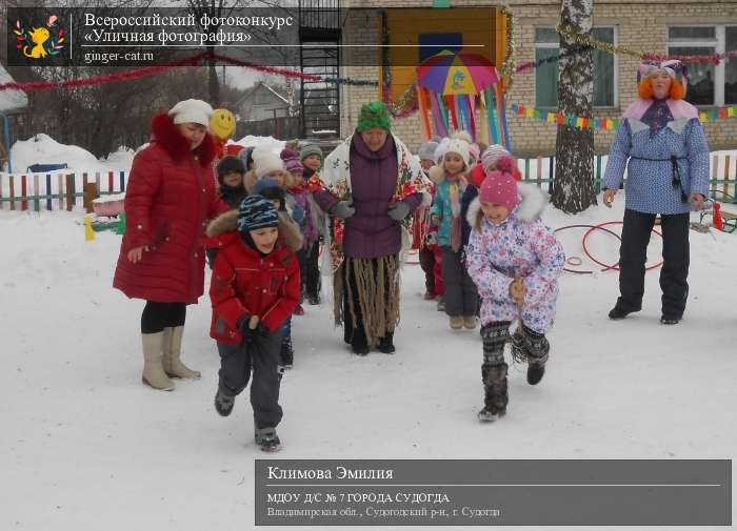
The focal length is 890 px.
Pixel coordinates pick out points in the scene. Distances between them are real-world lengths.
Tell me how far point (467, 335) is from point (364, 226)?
3.88 feet

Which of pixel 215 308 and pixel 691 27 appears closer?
pixel 215 308

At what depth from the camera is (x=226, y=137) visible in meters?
6.80

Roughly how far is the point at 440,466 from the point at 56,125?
24538mm

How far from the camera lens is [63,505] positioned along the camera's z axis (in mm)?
3684

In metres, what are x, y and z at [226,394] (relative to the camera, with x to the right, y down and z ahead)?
(-0.69, 0.63, 4.33)

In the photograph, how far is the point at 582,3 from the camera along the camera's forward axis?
10.2 m

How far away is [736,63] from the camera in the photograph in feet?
62.0

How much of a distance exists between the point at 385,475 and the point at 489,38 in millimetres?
14040

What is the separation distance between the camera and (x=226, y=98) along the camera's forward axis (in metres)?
59.7

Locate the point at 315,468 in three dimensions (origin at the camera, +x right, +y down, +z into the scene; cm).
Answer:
(-24, 92, 403)

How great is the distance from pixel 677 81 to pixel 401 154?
2.22 m

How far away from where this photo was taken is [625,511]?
11.6 feet

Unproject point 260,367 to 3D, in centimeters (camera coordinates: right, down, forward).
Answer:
(-51, 48, 423)

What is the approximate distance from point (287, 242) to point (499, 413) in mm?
1440

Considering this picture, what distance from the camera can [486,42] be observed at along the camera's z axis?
1694cm

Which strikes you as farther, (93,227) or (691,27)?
(691,27)

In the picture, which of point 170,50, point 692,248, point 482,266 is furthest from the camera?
point 170,50

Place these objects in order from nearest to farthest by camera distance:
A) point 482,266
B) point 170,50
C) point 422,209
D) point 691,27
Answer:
point 482,266 < point 422,209 < point 691,27 < point 170,50

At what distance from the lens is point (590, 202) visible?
1049 cm

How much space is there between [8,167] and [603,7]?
13.2 meters

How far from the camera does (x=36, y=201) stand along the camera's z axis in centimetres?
1173

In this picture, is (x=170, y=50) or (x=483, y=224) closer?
(x=483, y=224)
